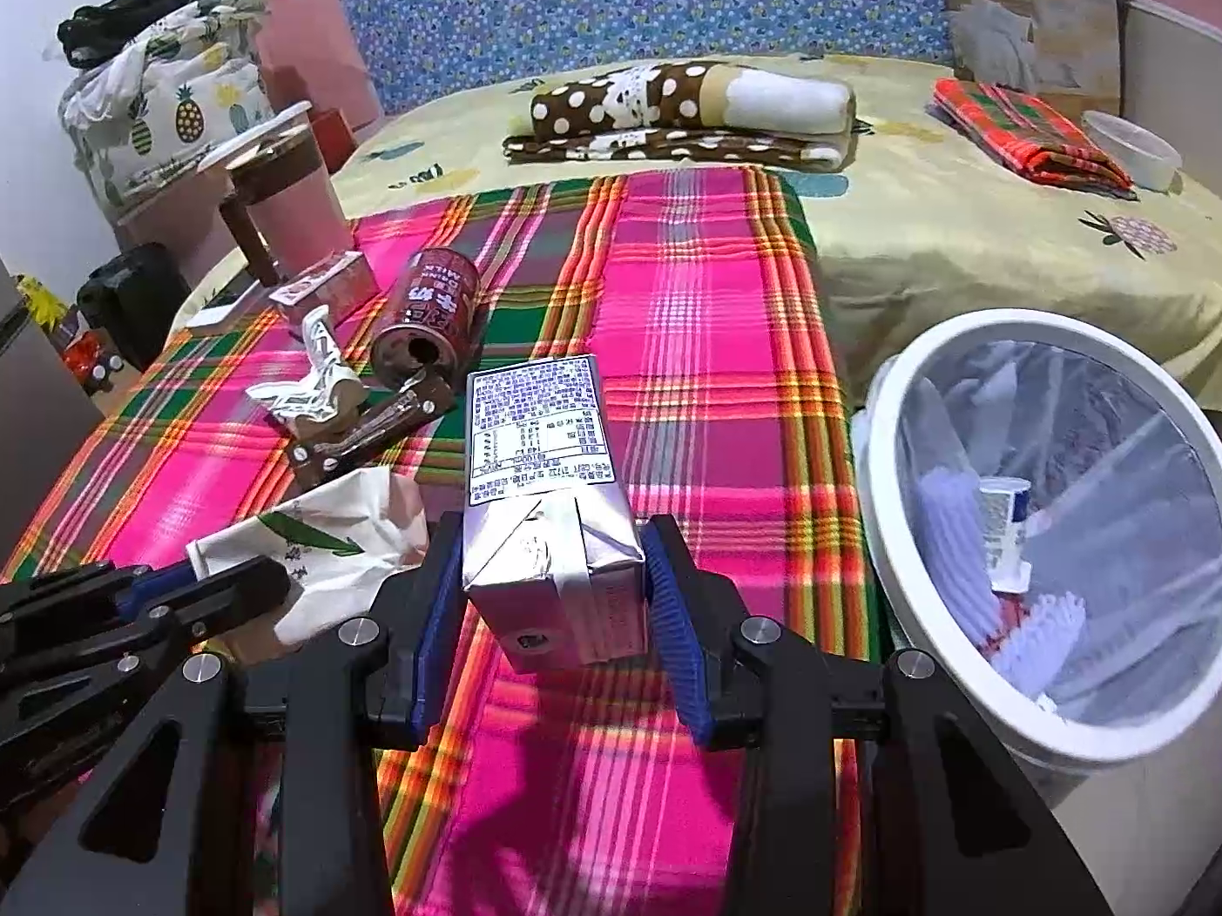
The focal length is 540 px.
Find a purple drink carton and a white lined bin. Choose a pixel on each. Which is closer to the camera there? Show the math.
Purple drink carton: at (538, 429), depth ≈ 12.4 cm
White lined bin: at (1000, 320), depth ≈ 21.1 cm
Comparison: 12.4 < 21.1
Answer: purple drink carton
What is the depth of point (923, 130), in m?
0.609
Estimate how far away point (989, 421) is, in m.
0.240
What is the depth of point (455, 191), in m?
0.722
